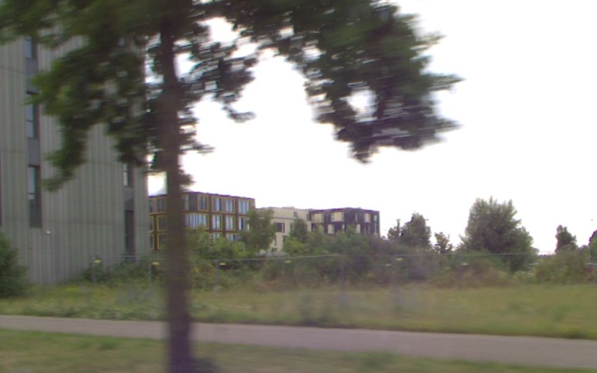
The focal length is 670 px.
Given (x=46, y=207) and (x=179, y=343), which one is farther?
(x=46, y=207)

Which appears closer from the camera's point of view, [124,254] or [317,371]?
[317,371]

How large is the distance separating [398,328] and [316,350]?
10.6ft

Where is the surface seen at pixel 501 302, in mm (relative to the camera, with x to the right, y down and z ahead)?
(7216, 3909, 23092)

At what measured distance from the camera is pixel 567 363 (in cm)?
910

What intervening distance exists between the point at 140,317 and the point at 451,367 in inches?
447

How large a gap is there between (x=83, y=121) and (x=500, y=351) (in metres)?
7.30

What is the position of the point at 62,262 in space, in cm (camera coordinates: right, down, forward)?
(-1357, 431, 4011)

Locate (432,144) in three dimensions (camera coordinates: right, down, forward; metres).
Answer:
(1.30, -0.39, 6.45)

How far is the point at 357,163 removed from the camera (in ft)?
22.6

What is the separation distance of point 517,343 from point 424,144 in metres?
6.00

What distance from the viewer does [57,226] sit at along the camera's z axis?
40.1 metres

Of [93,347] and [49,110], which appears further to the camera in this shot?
[93,347]

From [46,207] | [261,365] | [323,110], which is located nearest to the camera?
[323,110]

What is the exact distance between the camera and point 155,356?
36.1 ft

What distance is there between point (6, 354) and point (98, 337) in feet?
6.90

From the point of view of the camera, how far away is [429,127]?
6.35 meters

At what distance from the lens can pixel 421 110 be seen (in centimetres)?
644

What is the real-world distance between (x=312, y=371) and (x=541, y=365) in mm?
3124

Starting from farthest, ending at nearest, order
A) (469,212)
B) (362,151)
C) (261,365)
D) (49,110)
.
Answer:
1. (469,212)
2. (49,110)
3. (261,365)
4. (362,151)

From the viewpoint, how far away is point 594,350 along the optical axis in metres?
10.1

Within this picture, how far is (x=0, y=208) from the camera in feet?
124

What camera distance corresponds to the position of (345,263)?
4019 centimetres
